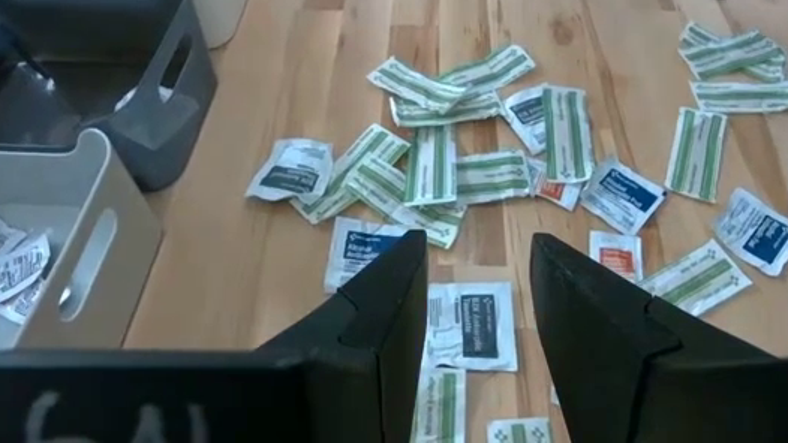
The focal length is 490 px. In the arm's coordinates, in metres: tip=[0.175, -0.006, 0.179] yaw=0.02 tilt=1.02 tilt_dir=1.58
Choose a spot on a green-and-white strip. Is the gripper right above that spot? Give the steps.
Green-and-white strip: at (700, 126)
Going straight down, the gripper lands at: (458, 431)
Gap right in the picture ≈ 0.190 m
Gap up in the picture ≈ 0.209 m
Picture right, in the arm's axes = (cos(yaw), sin(yaw)) = (cos(0.02), sin(0.02)) = (1.000, 0.020)
Picture up, in the arm's axes = (-sin(yaw), cos(yaw)) = (-0.020, 1.000)
Move = gap right × picture right + gap up × picture up = 0.190 × (1.000, 0.020) + 0.209 × (-0.020, 1.000) = (0.186, 0.213) m
Goal = tip + move = (0.175, -0.006) + (0.186, 0.213) = (0.361, 0.207) m
Distance to move = √(0.186² + 0.213²) = 0.283 m
Lined up (within 0.02 m)? 0.283 ≥ 0.02, so no
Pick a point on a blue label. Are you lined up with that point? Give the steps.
Blue label: at (616, 183)
Going straight down, the gripper lands at: (458, 431)
Gap right in the picture ≈ 0.114 m
Gap up in the picture ≈ 0.156 m
Picture right, in the arm's axes = (cos(yaw), sin(yaw)) = (cos(0.02), sin(0.02)) = (1.000, 0.020)
Picture up, in the arm's axes = (-sin(yaw), cos(yaw)) = (-0.020, 1.000)
Move = gap right × picture right + gap up × picture up = 0.114 × (1.000, 0.020) + 0.156 × (-0.020, 1.000) = (0.111, 0.158) m
Goal = tip + move = (0.175, -0.006) + (0.111, 0.158) = (0.286, 0.152) m
Distance to move = √(0.111² + 0.158²) = 0.193 m
Lined up (within 0.02 m)? 0.193 ≥ 0.02, so no
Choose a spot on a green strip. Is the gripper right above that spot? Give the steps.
Green strip: at (719, 268)
Going straight down, the gripper lands at: (458, 431)
Gap right in the picture ≈ 0.168 m
Gap up in the picture ≈ 0.093 m
Picture right, in the arm's axes = (cos(yaw), sin(yaw)) = (cos(0.02), sin(0.02)) = (1.000, 0.020)
Picture up, in the arm's axes = (-sin(yaw), cos(yaw)) = (-0.020, 1.000)
Move = gap right × picture right + gap up × picture up = 0.168 × (1.000, 0.020) + 0.093 × (-0.020, 1.000) = (0.166, 0.096) m
Goal = tip + move = (0.175, -0.006) + (0.166, 0.096) = (0.341, 0.090) m
Distance to move = √(0.166² + 0.096²) = 0.192 m
Lined up (within 0.02 m)? 0.192 ≥ 0.02, so no
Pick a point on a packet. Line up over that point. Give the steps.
Packet: at (757, 232)
Going straight down, the gripper lands at: (458, 431)
Gap right in the picture ≈ 0.201 m
Gap up in the picture ≈ 0.118 m
Picture right, in the arm's axes = (cos(yaw), sin(yaw)) = (cos(0.02), sin(0.02)) = (1.000, 0.020)
Picture up, in the arm's axes = (-sin(yaw), cos(yaw)) = (-0.020, 1.000)
Move = gap right × picture right + gap up × picture up = 0.201 × (1.000, 0.020) + 0.118 × (-0.020, 1.000) = (0.199, 0.122) m
Goal = tip + move = (0.175, -0.006) + (0.199, 0.122) = (0.374, 0.116) m
Distance to move = √(0.199² + 0.122²) = 0.233 m
Lined up before moving (within 0.02 m)? 0.233 ≥ 0.02, so no
